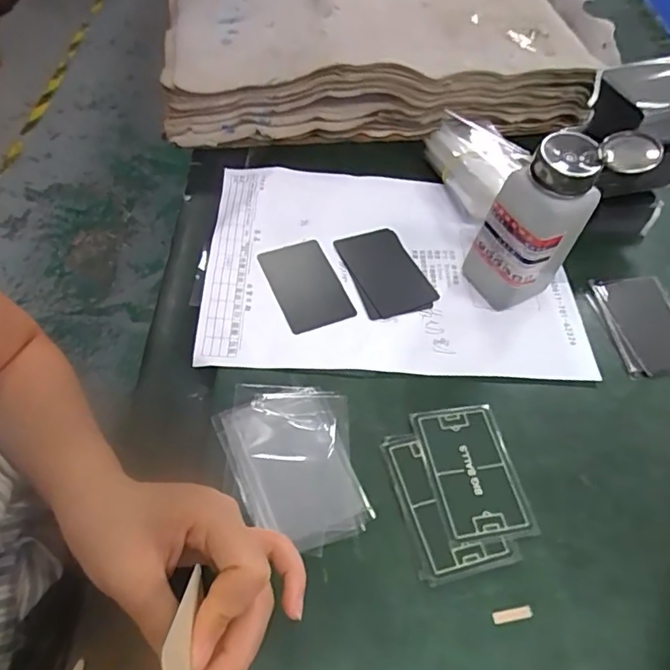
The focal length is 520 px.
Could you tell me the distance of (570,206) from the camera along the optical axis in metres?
0.342

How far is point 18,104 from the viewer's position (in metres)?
1.739

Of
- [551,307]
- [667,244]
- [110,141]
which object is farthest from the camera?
[110,141]

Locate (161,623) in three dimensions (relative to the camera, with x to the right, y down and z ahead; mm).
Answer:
(-76, 126, 226)

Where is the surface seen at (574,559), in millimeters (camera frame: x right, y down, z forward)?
(142, 133, 317)

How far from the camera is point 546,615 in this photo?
0.980 feet

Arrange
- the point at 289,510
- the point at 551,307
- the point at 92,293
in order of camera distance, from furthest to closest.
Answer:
the point at 92,293 > the point at 551,307 > the point at 289,510

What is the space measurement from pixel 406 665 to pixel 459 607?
1.69 inches

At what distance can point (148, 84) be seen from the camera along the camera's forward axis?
1.886m

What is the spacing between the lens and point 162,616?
0.227 metres

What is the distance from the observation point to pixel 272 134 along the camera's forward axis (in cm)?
50.4

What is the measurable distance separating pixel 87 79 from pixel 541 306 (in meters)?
2.077

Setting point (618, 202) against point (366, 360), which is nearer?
point (366, 360)

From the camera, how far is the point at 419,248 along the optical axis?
455 millimetres

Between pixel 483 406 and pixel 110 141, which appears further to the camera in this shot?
pixel 110 141

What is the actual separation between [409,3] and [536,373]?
0.459 meters

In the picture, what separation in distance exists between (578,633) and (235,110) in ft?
1.564

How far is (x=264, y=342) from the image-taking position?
387 mm

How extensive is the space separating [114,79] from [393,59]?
1.873 m

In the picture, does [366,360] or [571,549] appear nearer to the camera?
[571,549]

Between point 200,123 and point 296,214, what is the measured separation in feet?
0.439

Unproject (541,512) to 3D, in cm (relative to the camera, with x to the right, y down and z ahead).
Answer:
(12.8, 11.1, 33.1)

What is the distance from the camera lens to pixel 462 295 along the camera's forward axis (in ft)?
1.424
